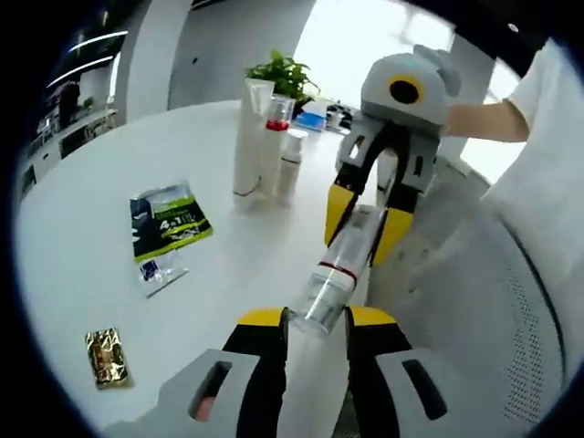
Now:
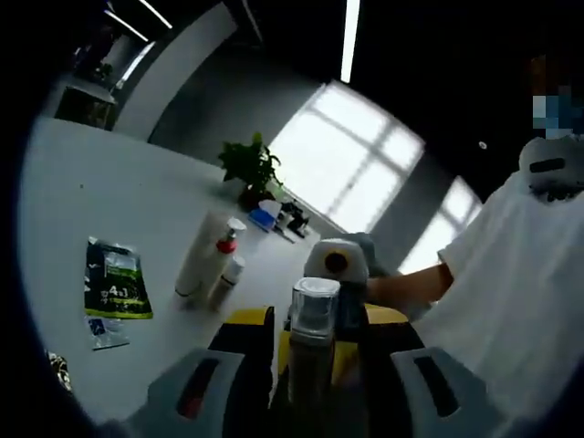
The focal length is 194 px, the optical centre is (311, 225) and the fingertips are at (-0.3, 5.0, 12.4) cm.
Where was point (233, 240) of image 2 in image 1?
[283, 117]
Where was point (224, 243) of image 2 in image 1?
[275, 122]
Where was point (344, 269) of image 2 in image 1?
[417, 100]
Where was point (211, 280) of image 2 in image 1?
[271, 170]
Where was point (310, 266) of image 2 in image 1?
[371, 93]
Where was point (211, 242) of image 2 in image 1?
[258, 121]
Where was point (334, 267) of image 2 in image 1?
[404, 98]
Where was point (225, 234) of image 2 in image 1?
[274, 112]
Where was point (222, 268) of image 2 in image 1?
[280, 149]
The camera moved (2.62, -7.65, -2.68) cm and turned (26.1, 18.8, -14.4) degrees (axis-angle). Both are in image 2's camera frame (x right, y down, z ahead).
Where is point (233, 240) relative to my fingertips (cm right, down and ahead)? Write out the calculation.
In image 1: (283, 117)
Lens distortion: too large to triangulate
Depth ≈ 29.4 cm
Right of the camera ≈ -12.6 cm
Down from the camera ≈ 2.5 cm
Offset = (right, down, depth) − fingertips = (-12.6, 2.5, 29.4) − (-0.3, 5.0, 12.4) = (-12.3, -2.5, 17.0) cm
Would the fingertips close on that exact spot? no
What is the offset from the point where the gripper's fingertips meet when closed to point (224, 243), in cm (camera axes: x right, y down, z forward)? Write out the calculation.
In image 1: (275, 122)
Lens distortion: too large to triangulate
Depth ≈ 28.3 cm
Right of the camera ≈ -13.6 cm
Down from the camera ≈ 2.8 cm
Offset = (right, down, depth) − fingertips = (-13.6, 2.8, 28.3) − (-0.3, 5.0, 12.4) = (-13.3, -2.2, 15.9) cm
Would the fingertips close on that exact spot? no
